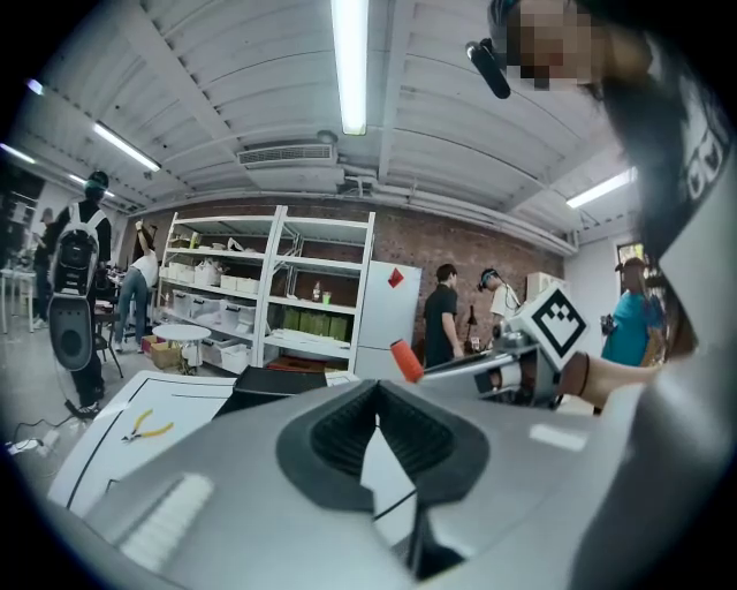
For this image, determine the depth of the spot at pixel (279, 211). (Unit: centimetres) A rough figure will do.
163 centimetres.

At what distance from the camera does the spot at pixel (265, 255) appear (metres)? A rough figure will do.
1.59 metres.

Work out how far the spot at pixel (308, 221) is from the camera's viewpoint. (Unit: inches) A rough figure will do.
65 inches.

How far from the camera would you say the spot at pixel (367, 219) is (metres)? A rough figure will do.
2.32 metres.

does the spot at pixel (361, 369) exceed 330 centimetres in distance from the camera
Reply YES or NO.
NO.

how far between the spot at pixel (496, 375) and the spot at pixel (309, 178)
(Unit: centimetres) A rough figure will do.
253 centimetres.

